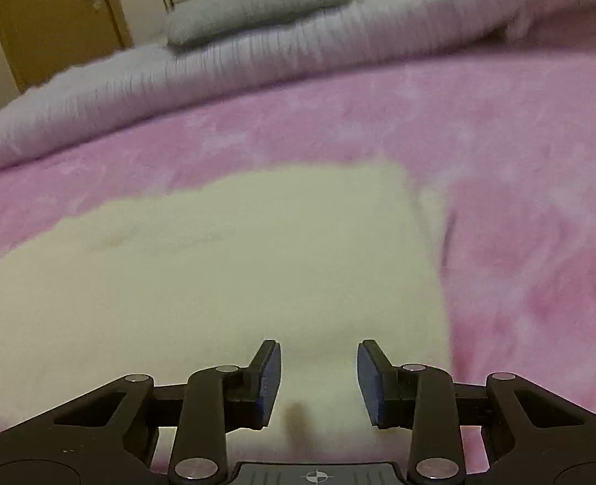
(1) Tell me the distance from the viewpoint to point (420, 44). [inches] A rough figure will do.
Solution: 24 inches
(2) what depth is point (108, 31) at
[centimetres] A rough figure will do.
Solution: 172 centimetres
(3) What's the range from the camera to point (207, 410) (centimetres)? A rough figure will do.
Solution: 8 centimetres
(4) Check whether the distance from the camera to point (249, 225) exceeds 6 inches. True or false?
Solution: true
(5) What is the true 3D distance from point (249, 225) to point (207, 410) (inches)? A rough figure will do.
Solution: 9 inches
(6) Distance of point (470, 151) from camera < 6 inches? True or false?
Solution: false
